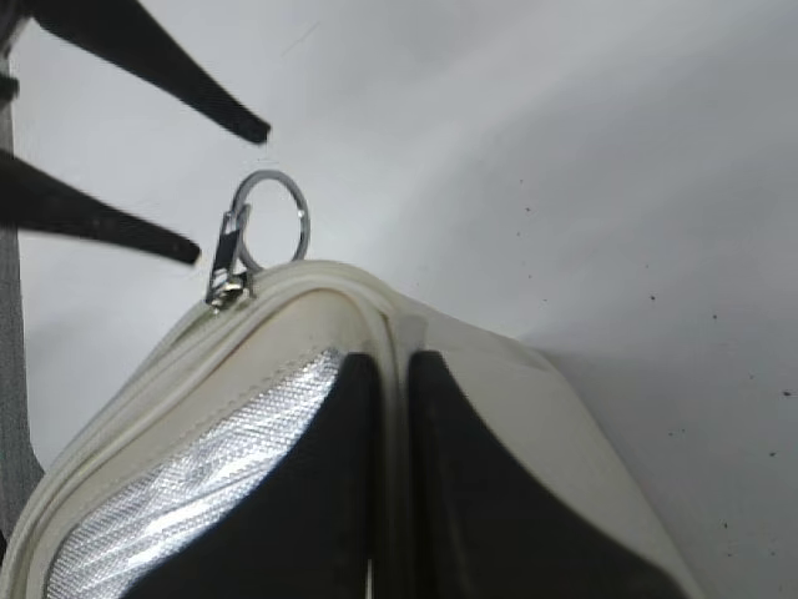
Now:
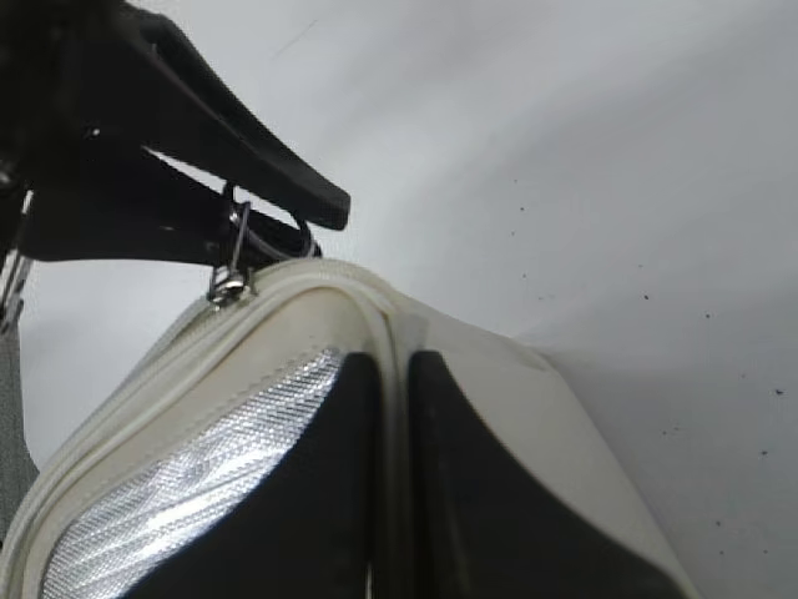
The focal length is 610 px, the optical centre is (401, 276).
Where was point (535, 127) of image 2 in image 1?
[537, 125]
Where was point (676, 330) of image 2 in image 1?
[681, 330]
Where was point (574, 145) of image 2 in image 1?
[576, 143]
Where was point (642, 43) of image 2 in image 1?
[646, 38]
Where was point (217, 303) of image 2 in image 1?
[216, 306]
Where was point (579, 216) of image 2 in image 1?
[582, 215]
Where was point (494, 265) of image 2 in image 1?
[496, 264]
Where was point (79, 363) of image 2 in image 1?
[81, 364]
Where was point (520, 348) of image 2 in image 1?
[523, 349]
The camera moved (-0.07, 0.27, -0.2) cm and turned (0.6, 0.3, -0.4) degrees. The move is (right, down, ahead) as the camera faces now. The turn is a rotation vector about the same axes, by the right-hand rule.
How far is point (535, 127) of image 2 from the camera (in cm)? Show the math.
Match in image 1: (537, 125)
Lens distortion: small
Corrected for the turn = (537, 125) rotated by (-0.6, -0.3, 0.4) degrees = (534, 133)
Shift in y = 133 - 127 = 6 px, too small to triangulate
Depth by eye ~ 27.3 cm
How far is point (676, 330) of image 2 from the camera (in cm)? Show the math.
Match in image 1: (681, 330)
Lens distortion: small
Corrected for the turn = (681, 330) rotated by (-0.6, -0.3, 0.4) degrees = (677, 338)
Shift in y = 338 - 330 = 8 px, too small to triangulate
Depth by eye ~ 22.2 cm
